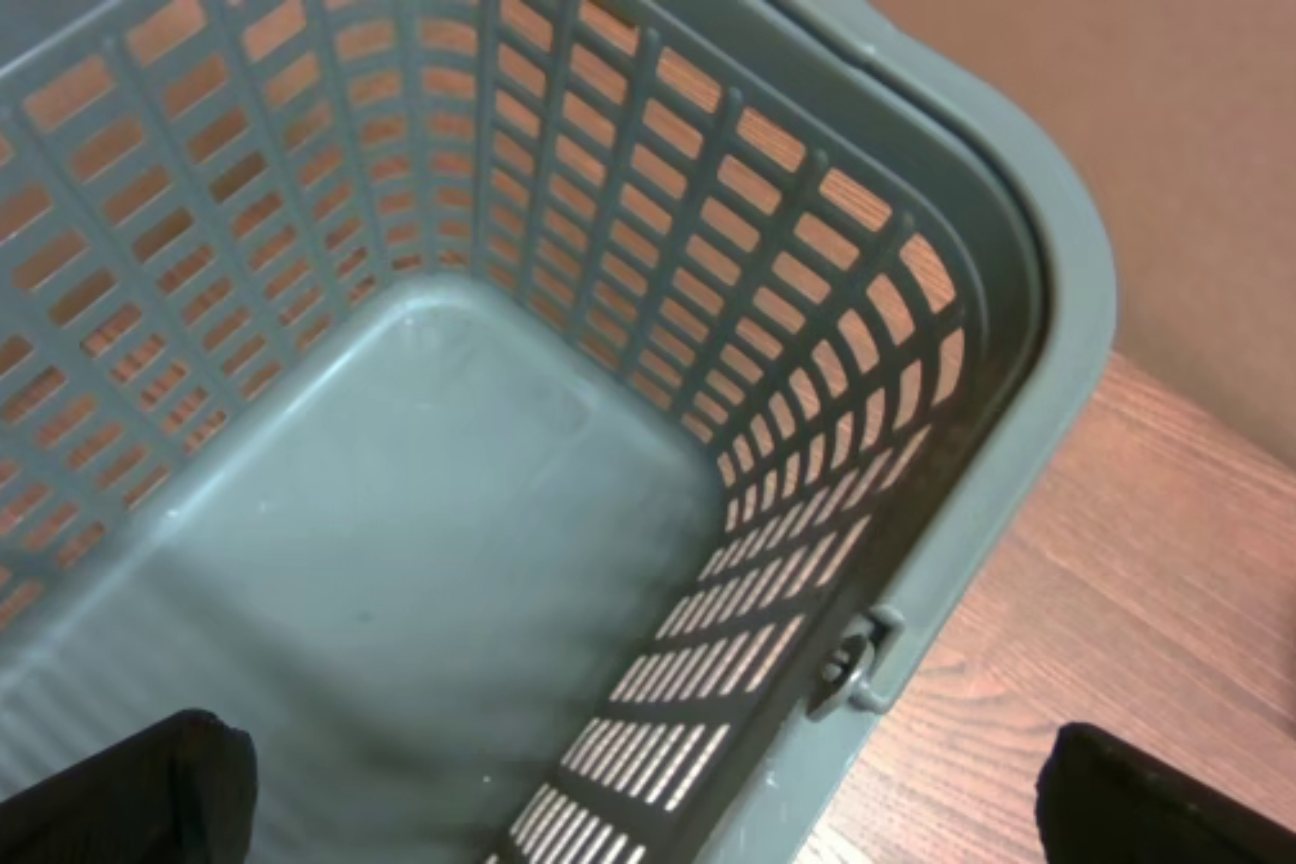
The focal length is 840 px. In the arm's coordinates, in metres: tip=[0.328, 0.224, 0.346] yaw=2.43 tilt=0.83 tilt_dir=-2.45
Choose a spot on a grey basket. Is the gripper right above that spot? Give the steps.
Grey basket: at (456, 363)
Going straight down, the gripper lands at: (512, 773)
Offset right in the image: about -0.044 m
Offset up in the image: about 0.214 m
Image right, in the arm's axes = (cos(yaw), sin(yaw)) = (cos(2.43), sin(2.43)) = (-0.757, 0.653)
Image up, in the arm's axes = (-sin(yaw), cos(yaw)) = (-0.653, -0.757)
Move = offset right * image right + offset up * image up = -0.044 * (-0.757, 0.653) + 0.214 * (-0.653, -0.757) = (-0.106, -0.191) m
New position = tip + move = (0.328, 0.224) + (-0.106, -0.191) = (0.222, 0.033) m
Distance to move = sqrt((-0.106)^2 + (-0.191)^2) = 0.218 m
Lined up (within 0.02 m)? 0.218 >= 0.02, so no
